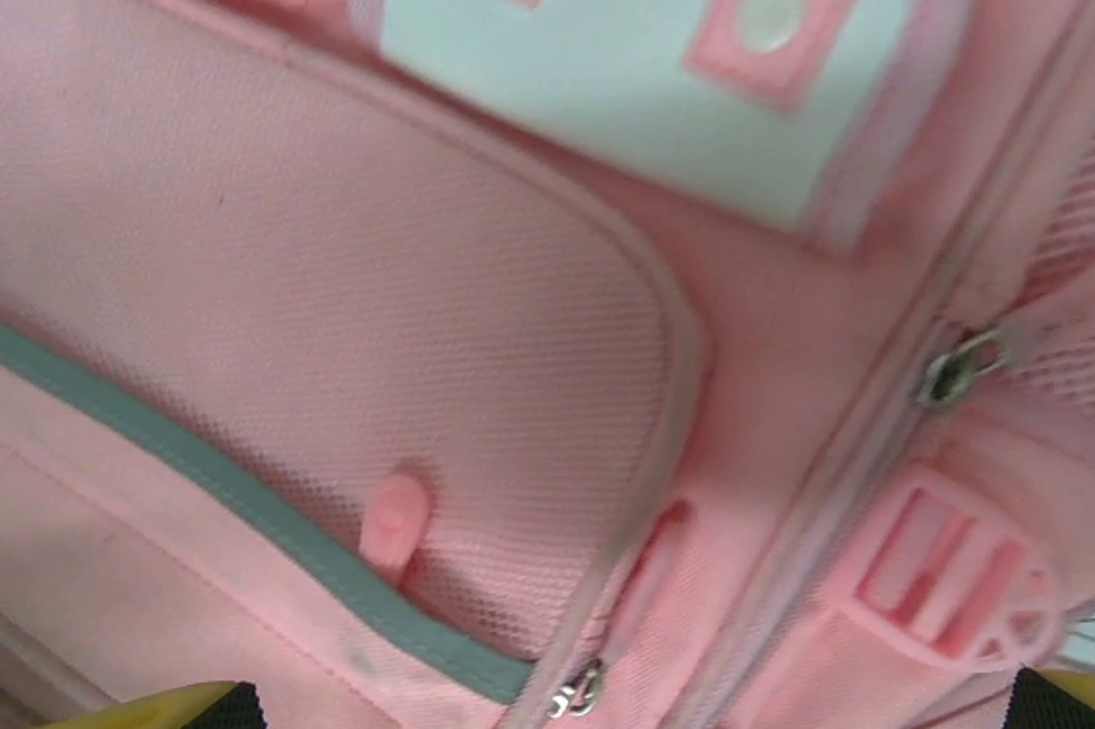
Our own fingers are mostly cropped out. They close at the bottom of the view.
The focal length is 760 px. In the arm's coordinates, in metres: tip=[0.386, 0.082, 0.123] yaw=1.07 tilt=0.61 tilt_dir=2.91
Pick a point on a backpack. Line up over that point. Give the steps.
Backpack: at (623, 380)
Spot straight below the gripper: (684, 648)
Error right in the image ≈ -0.009 m
Error up in the image ≈ 0.051 m
Image right, in the arm's axes = (cos(yaw), sin(yaw)) = (cos(1.07), sin(1.07)) = (0.480, 0.877)
Image up, in the arm's axes = (-sin(yaw), cos(yaw)) = (-0.877, 0.480)
Move = error right × image right + error up × image up = -0.009 × (0.480, 0.877) + 0.051 × (-0.877, 0.480) = (-0.049, 0.017) m
New position = tip + move = (0.386, 0.082) + (-0.049, 0.017) = (0.337, 0.099) m
Length of the move = √((-0.049)² + 0.017²) = 0.052 m
Lined up before the move (within 0.02 m)? 0.052 ≥ 0.02, so no
